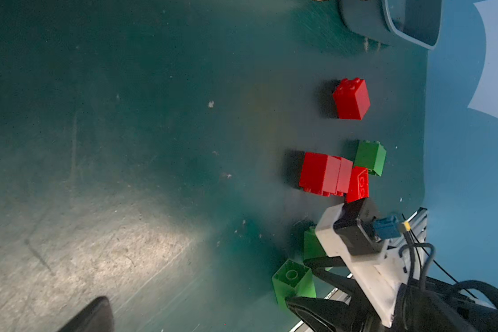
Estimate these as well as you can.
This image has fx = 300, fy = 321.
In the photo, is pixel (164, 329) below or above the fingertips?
In the photo, pixel (164, 329) is below the fingertips.
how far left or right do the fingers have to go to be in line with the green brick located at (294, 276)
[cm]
For the green brick located at (294, 276): 3.7 centimetres right.
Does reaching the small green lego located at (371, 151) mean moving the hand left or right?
Right, judging by the image.
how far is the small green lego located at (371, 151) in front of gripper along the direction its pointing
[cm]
Roughly 32.0 centimetres.
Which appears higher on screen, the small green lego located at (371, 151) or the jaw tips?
The small green lego located at (371, 151) is higher in the photo.
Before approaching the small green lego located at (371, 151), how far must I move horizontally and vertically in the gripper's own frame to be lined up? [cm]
The sideways and vertical offset from the gripper's axis to the small green lego located at (371, 151) is 16.6 centimetres right and 13.5 centimetres down.
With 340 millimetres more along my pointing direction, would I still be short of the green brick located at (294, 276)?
Nope.
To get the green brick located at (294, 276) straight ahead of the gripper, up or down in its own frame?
For pointing at the green brick located at (294, 276), the required vertical shift in the gripper's own frame is down.
